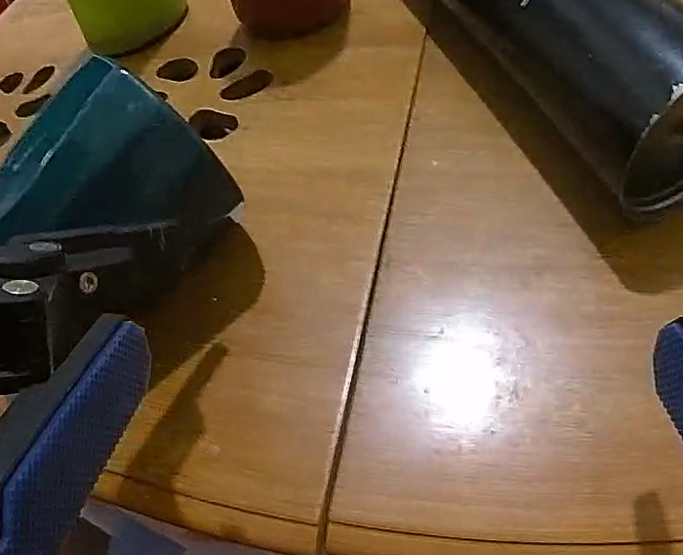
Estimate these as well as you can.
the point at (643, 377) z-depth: 156 mm
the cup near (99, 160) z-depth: 155 mm
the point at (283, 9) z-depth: 265 mm
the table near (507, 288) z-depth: 182 mm
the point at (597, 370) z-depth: 161 mm
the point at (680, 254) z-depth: 173 mm
